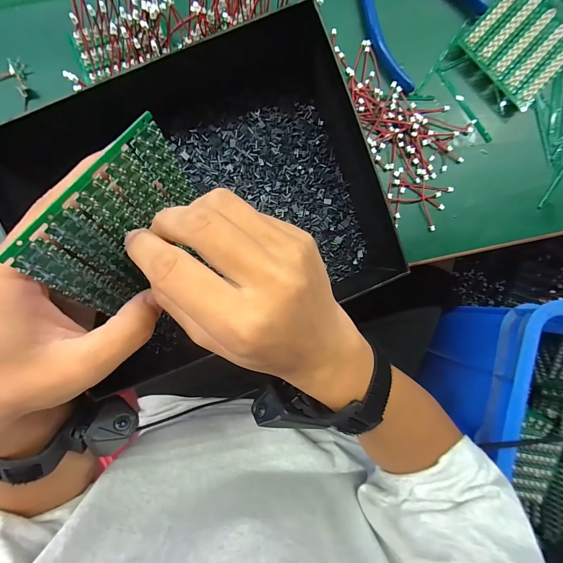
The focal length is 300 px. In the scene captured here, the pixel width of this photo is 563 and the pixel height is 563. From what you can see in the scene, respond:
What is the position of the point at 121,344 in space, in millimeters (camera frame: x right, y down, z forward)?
(-79, 31, 145)

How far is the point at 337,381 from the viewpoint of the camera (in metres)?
0.176

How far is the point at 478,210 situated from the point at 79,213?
32.1 centimetres

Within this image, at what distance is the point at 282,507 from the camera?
10.20 inches

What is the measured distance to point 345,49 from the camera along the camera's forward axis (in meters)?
0.286

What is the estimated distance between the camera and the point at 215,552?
0.693ft

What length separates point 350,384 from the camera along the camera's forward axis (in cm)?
18.3

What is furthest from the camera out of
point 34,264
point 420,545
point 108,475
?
point 108,475

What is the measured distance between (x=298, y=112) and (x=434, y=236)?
0.170 metres

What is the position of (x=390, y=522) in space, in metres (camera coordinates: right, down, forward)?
(0.087, 0.193, 0.236)

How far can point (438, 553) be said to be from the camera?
19.7 centimetres

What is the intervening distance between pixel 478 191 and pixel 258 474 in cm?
36.4

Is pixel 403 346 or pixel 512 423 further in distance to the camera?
pixel 403 346

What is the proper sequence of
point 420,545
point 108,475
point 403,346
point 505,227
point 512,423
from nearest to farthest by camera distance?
point 420,545, point 108,475, point 505,227, point 512,423, point 403,346

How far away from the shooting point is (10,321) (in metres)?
0.127

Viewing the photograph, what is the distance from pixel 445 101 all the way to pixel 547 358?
1.634 ft

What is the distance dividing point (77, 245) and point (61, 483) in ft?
0.750

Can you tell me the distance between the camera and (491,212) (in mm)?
291

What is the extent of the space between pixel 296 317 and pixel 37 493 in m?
0.267

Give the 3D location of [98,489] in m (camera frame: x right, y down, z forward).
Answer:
(-0.157, 0.178, 0.249)

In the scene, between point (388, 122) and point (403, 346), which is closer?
point (388, 122)

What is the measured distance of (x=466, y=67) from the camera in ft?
0.979
